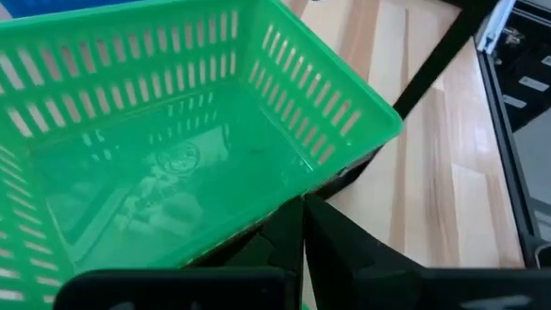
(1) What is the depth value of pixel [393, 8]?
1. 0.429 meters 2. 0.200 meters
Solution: 1
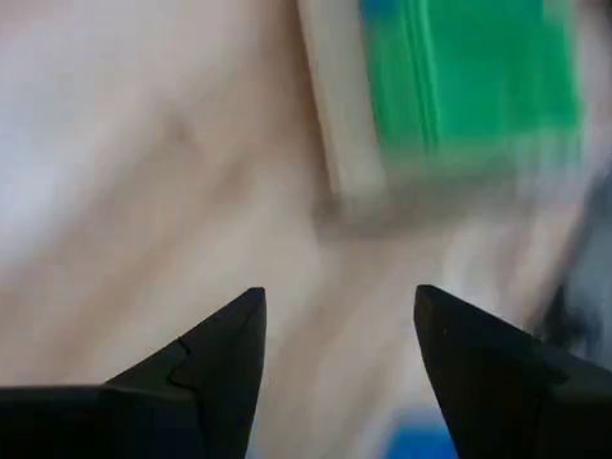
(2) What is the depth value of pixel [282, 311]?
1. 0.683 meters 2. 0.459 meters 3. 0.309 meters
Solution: 3
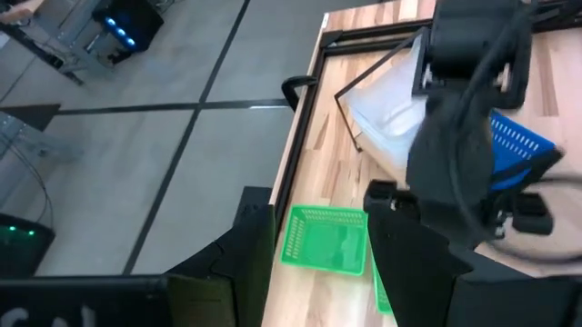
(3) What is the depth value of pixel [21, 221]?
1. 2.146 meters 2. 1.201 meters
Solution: 1
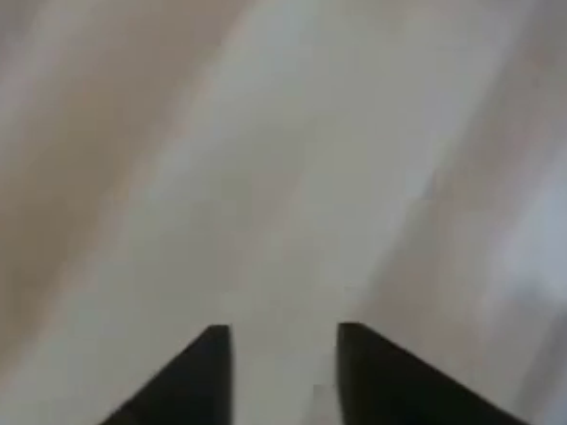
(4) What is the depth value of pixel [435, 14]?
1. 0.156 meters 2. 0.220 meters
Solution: 2
